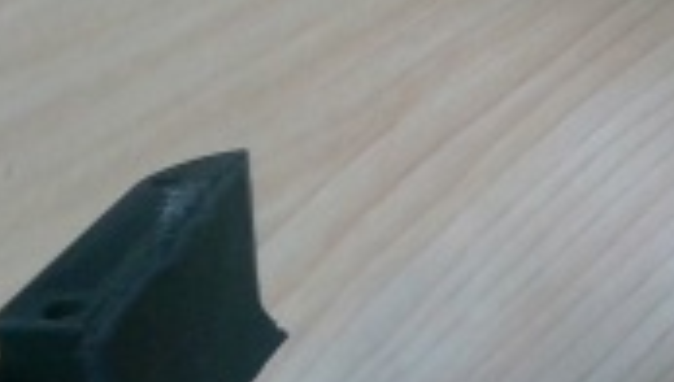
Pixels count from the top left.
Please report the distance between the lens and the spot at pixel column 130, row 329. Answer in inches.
Maybe 2.9 inches.

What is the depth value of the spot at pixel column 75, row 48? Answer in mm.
It's 249 millimetres away.

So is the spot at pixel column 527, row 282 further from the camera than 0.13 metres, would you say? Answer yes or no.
yes

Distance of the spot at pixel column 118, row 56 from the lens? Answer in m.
It's about 0.243 metres away.

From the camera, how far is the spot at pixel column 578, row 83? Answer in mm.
190 millimetres.

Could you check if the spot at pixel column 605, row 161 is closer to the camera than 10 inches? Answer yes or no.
yes

